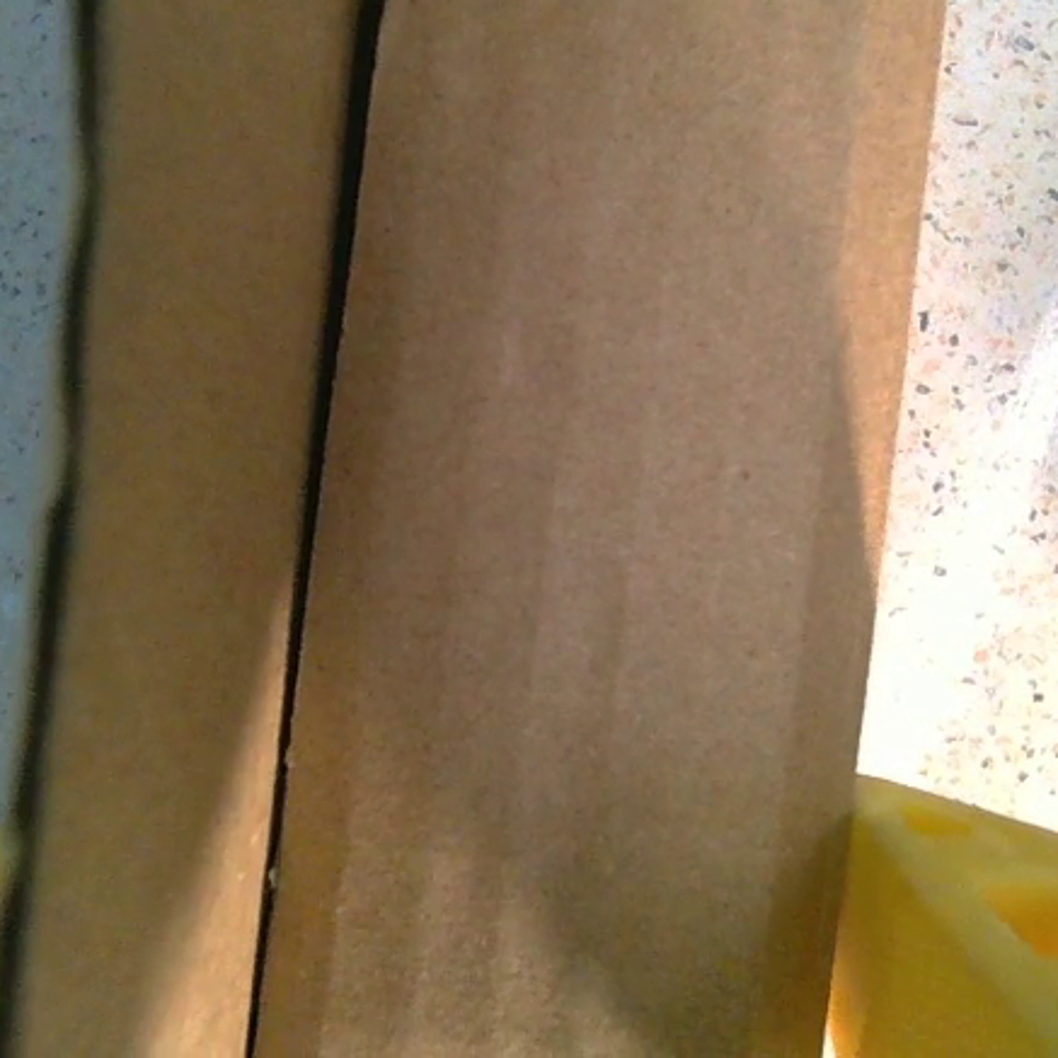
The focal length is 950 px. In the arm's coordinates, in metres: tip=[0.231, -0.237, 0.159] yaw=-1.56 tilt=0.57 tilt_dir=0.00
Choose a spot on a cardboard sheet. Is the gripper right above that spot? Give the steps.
Cardboard sheet: at (613, 405)
Going straight down, the gripper lands at: (533, 821)
Gap right in the picture ~ 0.006 m
Gap up in the picture ~ 0.039 m
Picture right, in the arm's axes = (cos(yaw), sin(yaw)) = (cos(-1.56), sin(-1.56)) = (0.011, -1.000)
Picture up, in the arm's axes = (-sin(yaw), cos(yaw)) = (1.000, 0.011)
Move = gap right * picture right + gap up * picture up = 0.006 * (0.011, -1.000) + 0.039 * (1.000, 0.011) = (0.039, -0.006) m
New position = tip + move = (0.231, -0.237) + (0.039, -0.006) = (0.270, -0.243) m
Length of the move = sqrt(0.039**2 + (-0.006)**2) = 0.039 m
Lined up (within 0.02 m)? 0.039 >= 0.02, so no
